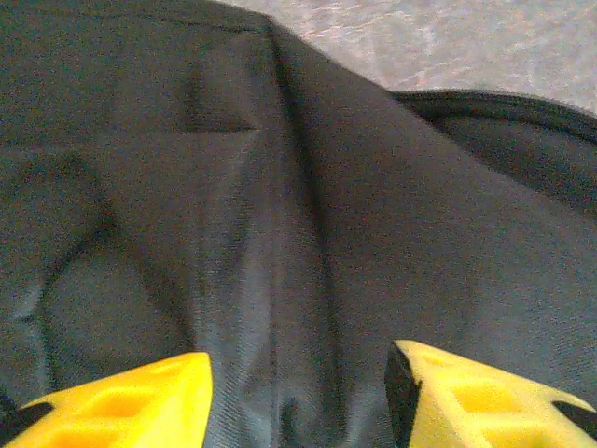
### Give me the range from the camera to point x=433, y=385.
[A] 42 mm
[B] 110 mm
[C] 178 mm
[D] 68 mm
D

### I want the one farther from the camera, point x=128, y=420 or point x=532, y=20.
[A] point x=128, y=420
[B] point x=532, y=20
B

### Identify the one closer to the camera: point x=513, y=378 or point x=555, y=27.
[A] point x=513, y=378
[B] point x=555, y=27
A

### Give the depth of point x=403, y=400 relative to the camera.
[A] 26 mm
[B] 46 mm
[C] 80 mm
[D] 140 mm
C

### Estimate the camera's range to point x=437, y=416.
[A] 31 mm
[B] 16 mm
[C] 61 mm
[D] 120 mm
C

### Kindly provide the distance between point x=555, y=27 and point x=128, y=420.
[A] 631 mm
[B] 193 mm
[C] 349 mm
A

